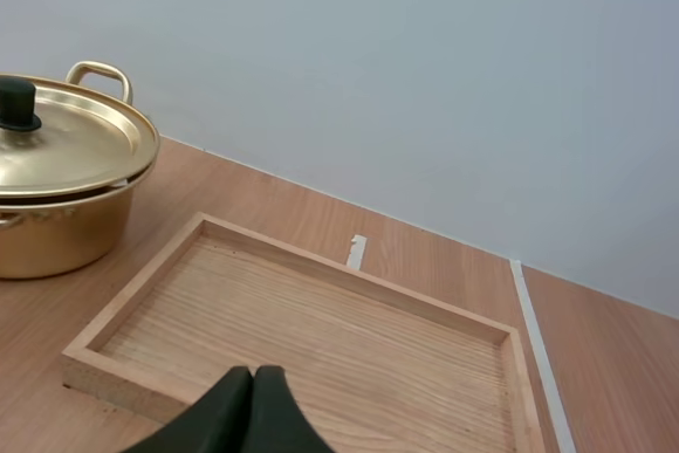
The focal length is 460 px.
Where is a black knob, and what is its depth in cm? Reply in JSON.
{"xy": [14, 94], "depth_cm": 26.5}
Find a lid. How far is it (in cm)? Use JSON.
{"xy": [12, 136], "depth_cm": 26.8}
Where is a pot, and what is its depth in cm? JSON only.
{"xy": [32, 187], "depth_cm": 23.5}
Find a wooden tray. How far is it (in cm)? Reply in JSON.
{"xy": [412, 384], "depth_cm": 29.1}
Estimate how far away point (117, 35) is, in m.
0.442
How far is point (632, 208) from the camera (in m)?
0.422
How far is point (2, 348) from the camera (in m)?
0.244
